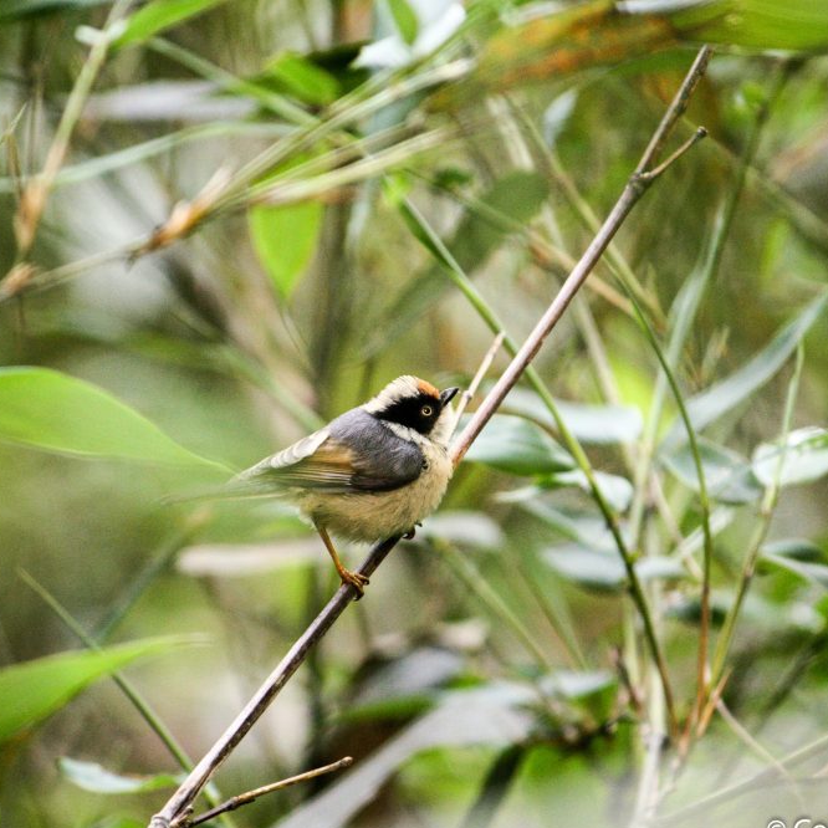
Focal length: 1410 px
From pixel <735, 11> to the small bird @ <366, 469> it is 192 mm.
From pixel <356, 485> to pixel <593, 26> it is 169 mm.
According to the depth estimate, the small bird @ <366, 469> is 487 mm from the camera.
